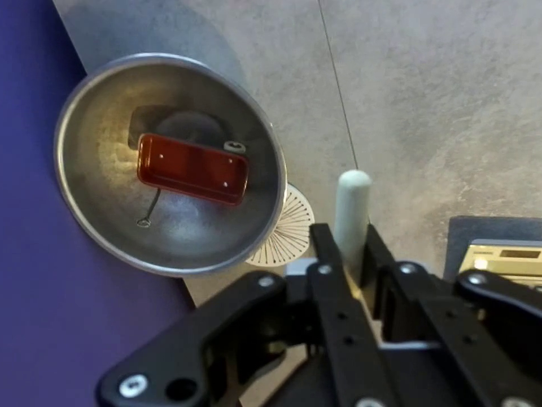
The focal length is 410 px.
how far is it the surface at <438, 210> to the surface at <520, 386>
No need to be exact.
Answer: Roughly 0.36 m.
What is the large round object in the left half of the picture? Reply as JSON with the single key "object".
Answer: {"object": "metal bowl"}
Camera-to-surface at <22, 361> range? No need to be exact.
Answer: The surface at <22, 361> sits about 0.30 m away.
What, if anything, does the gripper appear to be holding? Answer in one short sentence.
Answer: It appears to be holding a slim, whitish rod with a rounded end.
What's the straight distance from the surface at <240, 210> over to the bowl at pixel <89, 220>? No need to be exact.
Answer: Close to 0.13 m.
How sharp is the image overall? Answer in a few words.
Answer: Slightly soft, but clear enough
